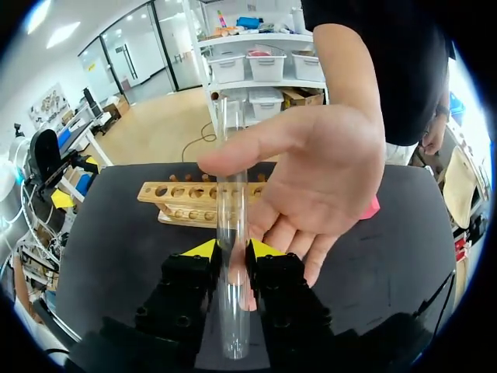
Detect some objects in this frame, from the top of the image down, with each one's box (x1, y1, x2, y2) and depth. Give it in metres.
1. white plastic bin: [208, 53, 245, 83], 1.080 m
2. white plastic bin: [246, 53, 287, 82], 1.036 m
3. white plastic bin: [292, 54, 325, 82], 1.007 m
4. white shelf: [208, 74, 326, 92], 1.125 m
5. white plastic bin: [248, 87, 283, 121], 1.313 m
6. cardboard box: [280, 88, 325, 109], 1.224 m
7. cardboard box: [103, 96, 130, 117], 2.766 m
8. pink object: [360, 196, 380, 220], 0.211 m

